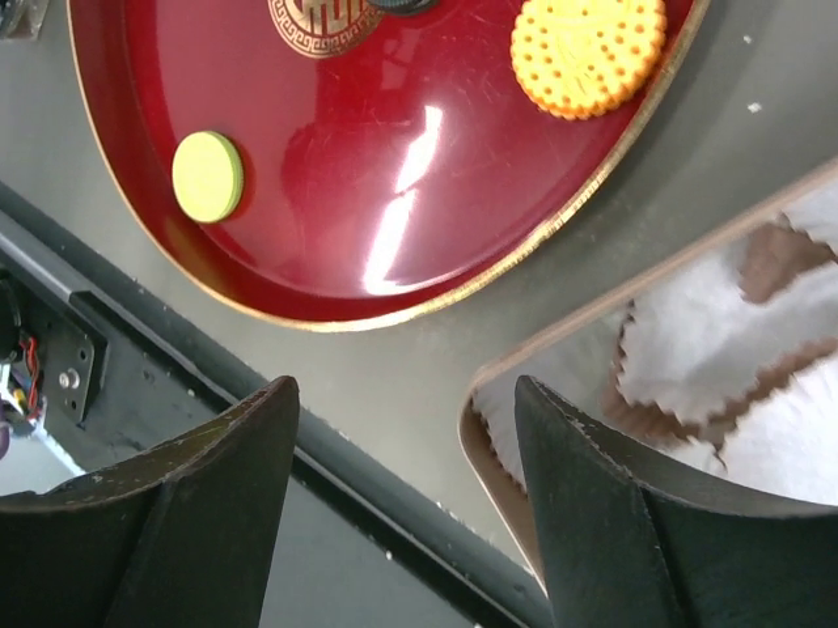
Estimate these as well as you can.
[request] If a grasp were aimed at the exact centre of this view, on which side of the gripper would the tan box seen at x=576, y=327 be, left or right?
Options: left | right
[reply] right
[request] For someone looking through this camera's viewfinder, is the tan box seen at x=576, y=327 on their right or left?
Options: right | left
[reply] right
